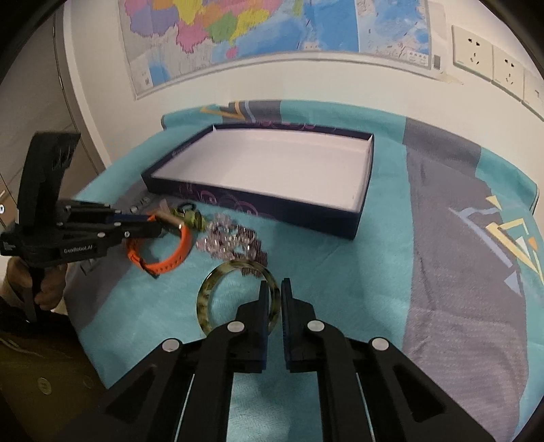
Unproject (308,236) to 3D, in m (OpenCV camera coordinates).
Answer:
(0.031, 0.001, 0.181)

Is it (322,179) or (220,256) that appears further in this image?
(322,179)

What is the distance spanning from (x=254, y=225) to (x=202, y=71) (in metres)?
0.488

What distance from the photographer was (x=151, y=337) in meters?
0.132

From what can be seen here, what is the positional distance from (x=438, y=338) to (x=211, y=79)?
2.050 ft

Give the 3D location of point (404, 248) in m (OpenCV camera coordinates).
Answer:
(0.115, 0.011, 0.157)

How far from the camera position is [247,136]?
342mm

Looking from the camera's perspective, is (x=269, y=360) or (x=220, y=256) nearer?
(x=269, y=360)

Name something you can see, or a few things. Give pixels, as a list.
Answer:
- map [237, 30]
- mottled green bangle [205, 298]

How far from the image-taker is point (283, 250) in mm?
175

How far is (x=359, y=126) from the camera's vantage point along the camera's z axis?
329mm

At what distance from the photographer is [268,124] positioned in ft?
1.028

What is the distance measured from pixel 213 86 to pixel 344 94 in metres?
0.327

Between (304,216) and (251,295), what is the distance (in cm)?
7.9

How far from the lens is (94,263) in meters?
0.191

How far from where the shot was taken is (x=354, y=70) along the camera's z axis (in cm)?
27.1

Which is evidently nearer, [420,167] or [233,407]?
[233,407]

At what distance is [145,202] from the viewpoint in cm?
25.8
